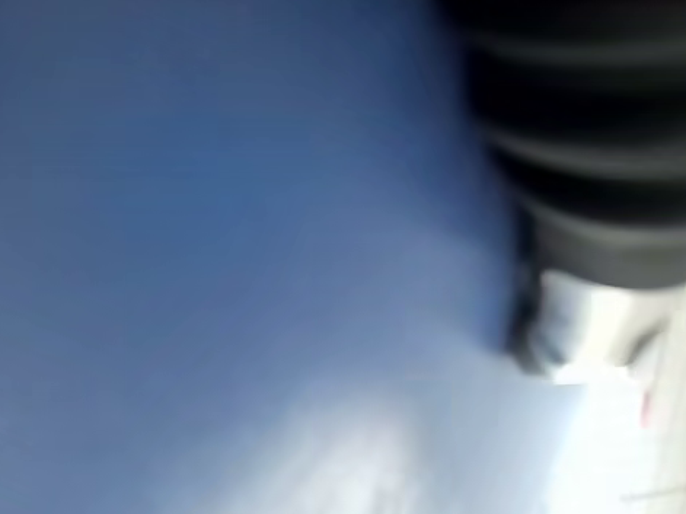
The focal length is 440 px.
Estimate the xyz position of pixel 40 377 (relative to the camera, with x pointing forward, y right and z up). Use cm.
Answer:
(7.6, -5.4, -2.2)

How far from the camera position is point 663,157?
9.8 cm

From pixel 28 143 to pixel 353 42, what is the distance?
0.227 feet

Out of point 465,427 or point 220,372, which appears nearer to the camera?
point 220,372

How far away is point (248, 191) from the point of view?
9.2 cm

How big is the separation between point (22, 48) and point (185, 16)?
26 millimetres

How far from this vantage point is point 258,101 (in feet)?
0.294

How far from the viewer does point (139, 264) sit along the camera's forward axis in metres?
0.083

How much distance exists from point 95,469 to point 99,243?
0.149 ft

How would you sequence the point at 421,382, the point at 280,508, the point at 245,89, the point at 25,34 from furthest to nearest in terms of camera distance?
the point at 421,382, the point at 280,508, the point at 245,89, the point at 25,34

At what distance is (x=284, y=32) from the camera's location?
9.1cm

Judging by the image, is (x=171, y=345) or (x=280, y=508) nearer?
(x=171, y=345)

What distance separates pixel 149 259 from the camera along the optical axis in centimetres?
8.4

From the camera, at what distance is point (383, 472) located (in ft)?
0.429

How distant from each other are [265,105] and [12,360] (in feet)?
0.217

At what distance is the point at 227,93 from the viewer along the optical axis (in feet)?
0.282

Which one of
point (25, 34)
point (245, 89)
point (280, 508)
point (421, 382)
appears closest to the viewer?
point (25, 34)

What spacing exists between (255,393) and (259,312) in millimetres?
20

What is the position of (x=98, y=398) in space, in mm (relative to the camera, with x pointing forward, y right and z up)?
(82, -47, -27)

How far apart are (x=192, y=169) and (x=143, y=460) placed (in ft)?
0.202

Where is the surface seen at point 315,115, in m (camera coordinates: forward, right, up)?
(0.097, -0.006, 0.031)

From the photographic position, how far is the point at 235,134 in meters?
0.088

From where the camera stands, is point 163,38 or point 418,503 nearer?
point 163,38
